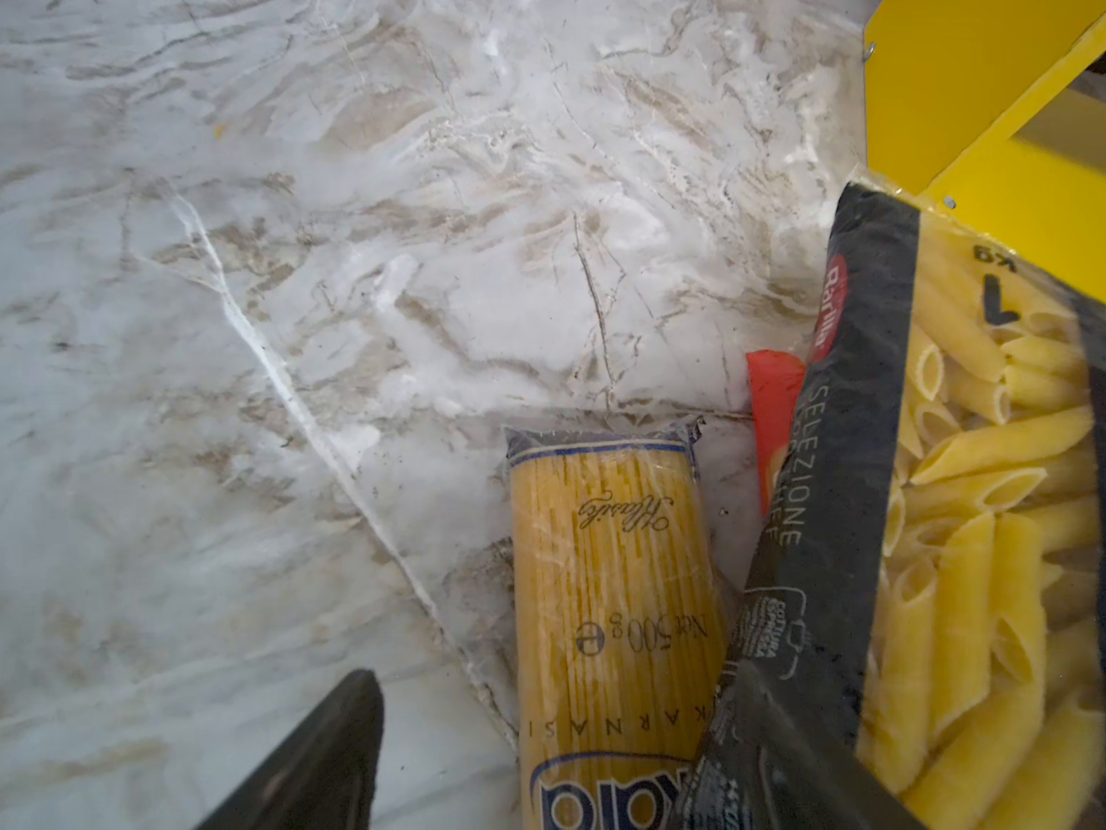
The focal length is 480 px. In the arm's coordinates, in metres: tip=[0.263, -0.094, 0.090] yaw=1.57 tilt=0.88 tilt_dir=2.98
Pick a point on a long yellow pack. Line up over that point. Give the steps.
Long yellow pack: pixel (620, 623)
Spot straight below the gripper: (516, 680)
Offset right in the image ≈ 0.031 m
Offset up in the image ≈ 0.015 m
Image right, in the arm's axes = (cos(yaw), sin(yaw)) = (cos(1.57), sin(1.57)) = (0.001, 1.000)
Image up, in the arm's axes = (-sin(yaw), cos(yaw)) = (-1.000, 0.001)
Move = offset right × image right + offset up × image up = 0.031 × (0.001, 1.000) + 0.015 × (-1.000, 0.001) = (-0.015, 0.031) m
Target = tip + move = (0.263, -0.094) + (-0.015, 0.031) = (0.248, -0.063) m
Distance to move = √((-0.015)² + 0.031²) = 0.034 m
Lined up before moving (within 0.02 m)? 0.034 ≥ 0.02, so no
